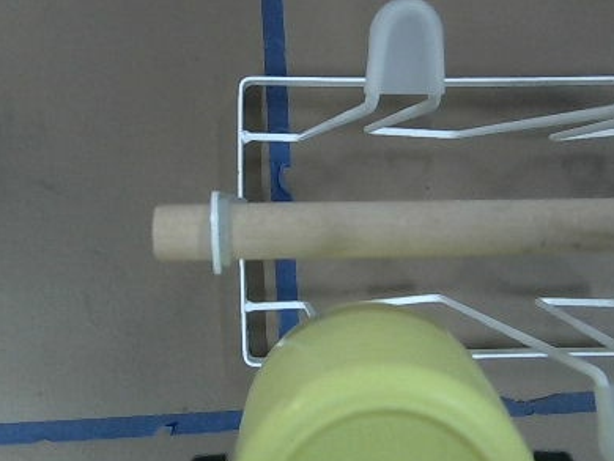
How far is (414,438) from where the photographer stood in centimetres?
13.0

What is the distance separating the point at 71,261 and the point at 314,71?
14.4 cm

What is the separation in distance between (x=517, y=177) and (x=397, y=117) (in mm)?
65

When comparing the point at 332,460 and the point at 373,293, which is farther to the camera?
the point at 373,293

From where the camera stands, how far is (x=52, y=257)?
0.342 m

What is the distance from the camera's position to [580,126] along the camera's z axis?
34.5 cm

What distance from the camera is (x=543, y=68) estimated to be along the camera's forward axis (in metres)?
0.345

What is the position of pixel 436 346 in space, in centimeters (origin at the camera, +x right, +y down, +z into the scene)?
(2.7, 2.4, 15.0)

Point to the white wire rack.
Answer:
[479, 132]

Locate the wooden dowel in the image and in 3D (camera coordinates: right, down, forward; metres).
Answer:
(479,230), at (0.041, 0.000, 0.174)

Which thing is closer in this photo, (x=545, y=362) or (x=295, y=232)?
(x=295, y=232)

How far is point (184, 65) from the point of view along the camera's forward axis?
13.46 inches

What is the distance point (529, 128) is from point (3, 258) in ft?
0.831

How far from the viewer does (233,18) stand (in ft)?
1.122

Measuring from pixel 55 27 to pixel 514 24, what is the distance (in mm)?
214

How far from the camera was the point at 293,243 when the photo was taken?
17.2cm

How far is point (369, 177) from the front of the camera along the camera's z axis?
34.5 centimetres

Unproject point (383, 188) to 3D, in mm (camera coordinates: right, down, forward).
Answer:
(36, -20, 346)

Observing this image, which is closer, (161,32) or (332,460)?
(332,460)
